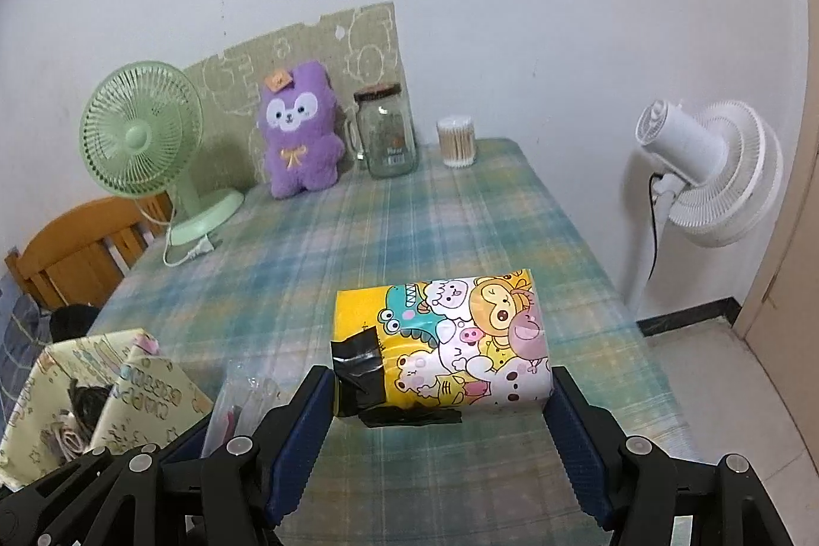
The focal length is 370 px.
Q: Which way, left or right, would the cartoon-animal tissue pack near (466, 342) travel in the picture if someone kicked it straight away from the white fan near (723, 155)?
A: left
Q: If the white fan near (723, 155) slid into the cartoon-animal tissue pack, which way would the cartoon-animal tissue pack get knocked from the camera's view, right or left?
A: left
